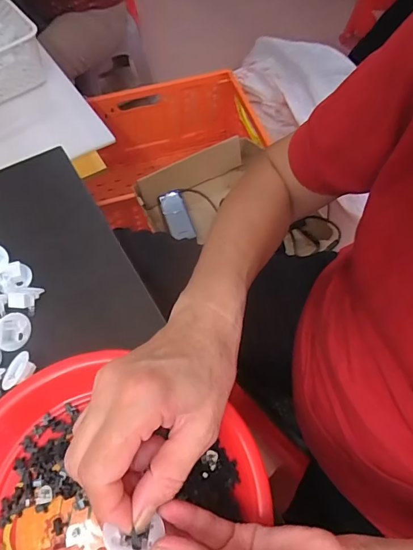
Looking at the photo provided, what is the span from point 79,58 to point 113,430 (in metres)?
1.318

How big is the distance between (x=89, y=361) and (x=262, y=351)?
9.80 inches

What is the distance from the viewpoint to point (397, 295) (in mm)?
314

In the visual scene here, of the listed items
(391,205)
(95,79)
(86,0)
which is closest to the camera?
(391,205)

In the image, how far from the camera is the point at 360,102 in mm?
303

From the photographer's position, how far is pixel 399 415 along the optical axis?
324mm

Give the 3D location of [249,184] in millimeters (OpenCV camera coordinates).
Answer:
(40, -84, 379)

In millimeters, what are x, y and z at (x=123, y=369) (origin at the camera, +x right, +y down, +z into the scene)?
(-45, 51, 220)

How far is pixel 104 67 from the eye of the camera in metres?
1.722

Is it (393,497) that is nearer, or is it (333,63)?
(393,497)

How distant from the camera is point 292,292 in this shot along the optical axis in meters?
0.539

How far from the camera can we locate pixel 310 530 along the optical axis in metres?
0.239

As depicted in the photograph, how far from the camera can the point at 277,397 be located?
58.0 cm

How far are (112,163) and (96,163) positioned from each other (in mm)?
651

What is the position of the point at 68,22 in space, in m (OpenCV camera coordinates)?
(-0.402, -0.738, 1.193)

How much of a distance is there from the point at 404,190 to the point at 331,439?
0.261m

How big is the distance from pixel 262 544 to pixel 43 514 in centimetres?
16.5

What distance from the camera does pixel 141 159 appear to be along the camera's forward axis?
4.858ft

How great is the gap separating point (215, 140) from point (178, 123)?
17.1 centimetres

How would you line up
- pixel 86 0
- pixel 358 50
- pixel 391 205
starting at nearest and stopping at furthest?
pixel 391 205, pixel 86 0, pixel 358 50

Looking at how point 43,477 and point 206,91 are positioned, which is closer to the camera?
point 43,477

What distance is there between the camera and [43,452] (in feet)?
1.048

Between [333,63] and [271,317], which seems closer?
[271,317]
